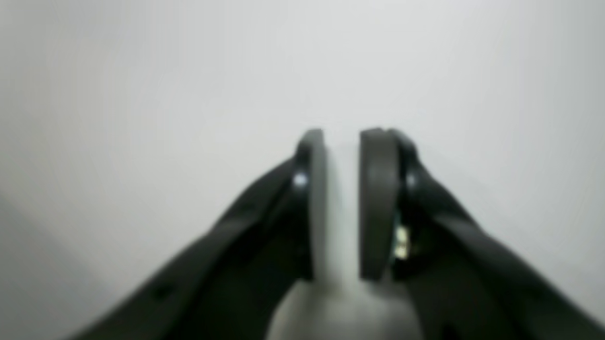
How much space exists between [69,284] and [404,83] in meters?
0.178

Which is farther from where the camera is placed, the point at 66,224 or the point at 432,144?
the point at 66,224

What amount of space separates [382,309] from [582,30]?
0.396ft

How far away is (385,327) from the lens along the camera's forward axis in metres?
0.141

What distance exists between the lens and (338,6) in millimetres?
125

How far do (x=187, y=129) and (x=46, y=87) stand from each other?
6.3 centimetres

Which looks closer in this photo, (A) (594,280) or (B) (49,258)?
(A) (594,280)

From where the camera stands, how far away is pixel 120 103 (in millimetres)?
151

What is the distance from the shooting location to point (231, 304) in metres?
0.073

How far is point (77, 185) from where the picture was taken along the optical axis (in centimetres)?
16.7

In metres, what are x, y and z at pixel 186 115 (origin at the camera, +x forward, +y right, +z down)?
(0.145, -0.043, -0.021)

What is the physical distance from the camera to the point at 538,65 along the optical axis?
0.357 feet

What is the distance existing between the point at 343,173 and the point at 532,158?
0.066m

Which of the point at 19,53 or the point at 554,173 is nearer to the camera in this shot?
the point at 554,173

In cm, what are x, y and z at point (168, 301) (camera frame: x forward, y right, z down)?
(6.3, -2.2, 2.2)

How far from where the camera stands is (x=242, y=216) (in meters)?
0.086

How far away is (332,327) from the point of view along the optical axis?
5.85 inches

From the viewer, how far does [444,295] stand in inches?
2.95

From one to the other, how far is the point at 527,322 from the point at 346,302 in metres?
0.100

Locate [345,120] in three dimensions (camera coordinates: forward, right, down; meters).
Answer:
(0.131, 0.016, -0.018)
